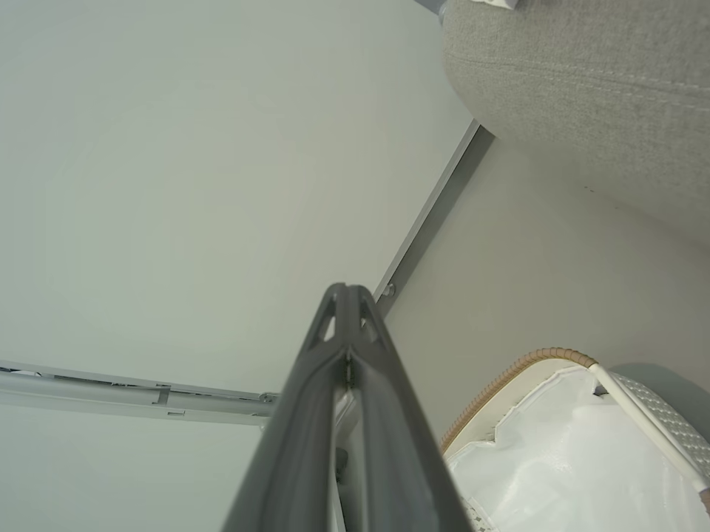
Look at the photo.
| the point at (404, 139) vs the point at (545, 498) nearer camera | point at (545, 498) |
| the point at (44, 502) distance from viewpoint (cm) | 59.4 |
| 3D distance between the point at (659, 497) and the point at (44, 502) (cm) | 94.7 |
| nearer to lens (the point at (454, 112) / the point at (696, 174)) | point at (696, 174) |
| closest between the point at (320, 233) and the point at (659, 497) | point at (659, 497) |
